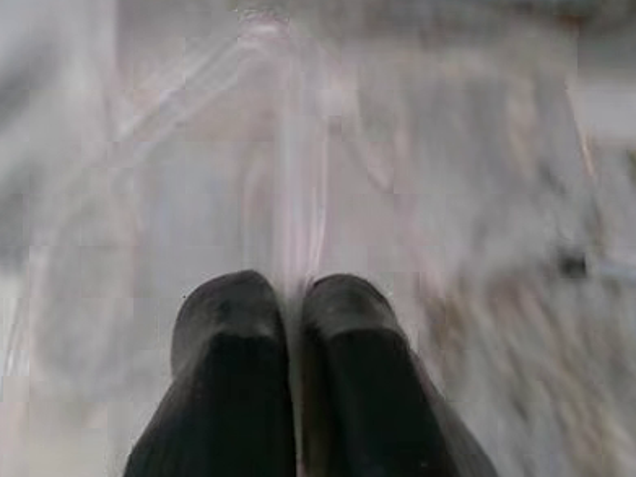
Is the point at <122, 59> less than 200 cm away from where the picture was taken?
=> Yep.
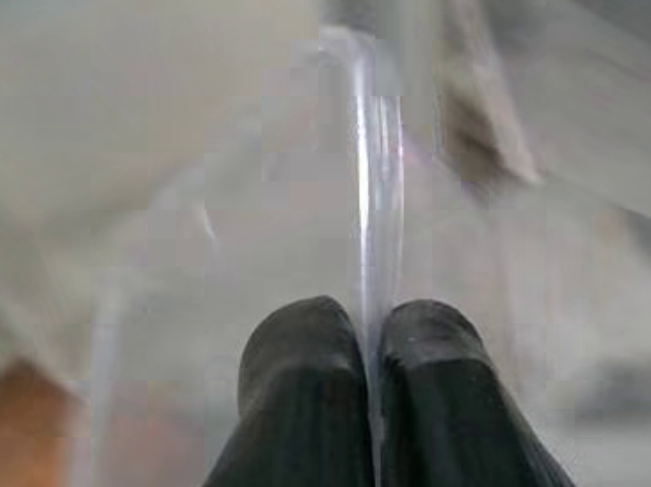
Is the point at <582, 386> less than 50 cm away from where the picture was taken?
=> Nope.
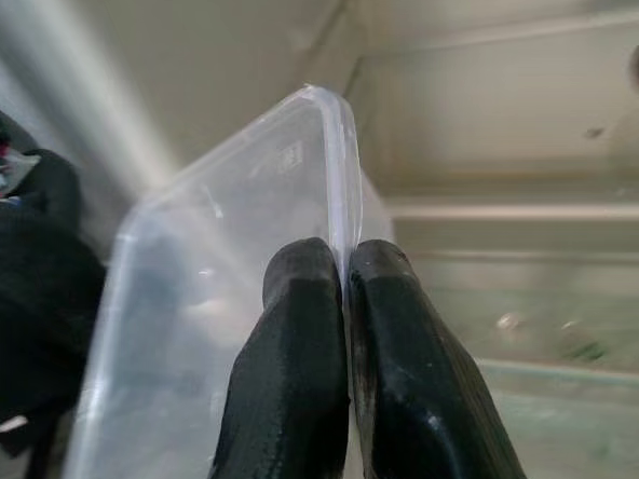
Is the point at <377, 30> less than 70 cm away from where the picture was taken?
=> Yep.
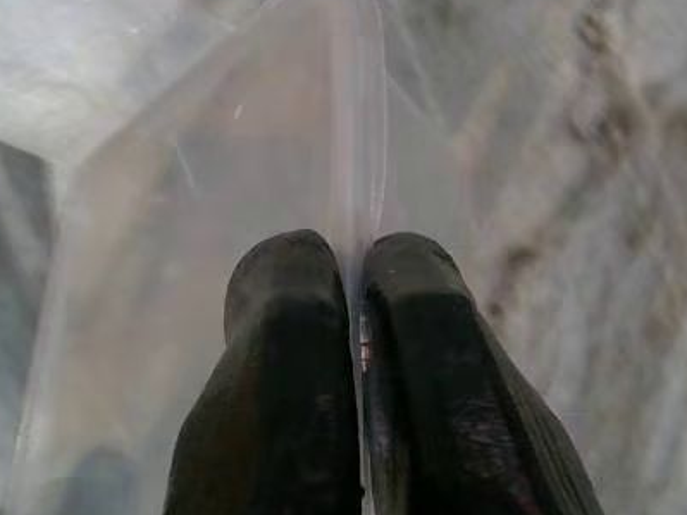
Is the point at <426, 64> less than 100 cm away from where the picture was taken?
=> Yep.
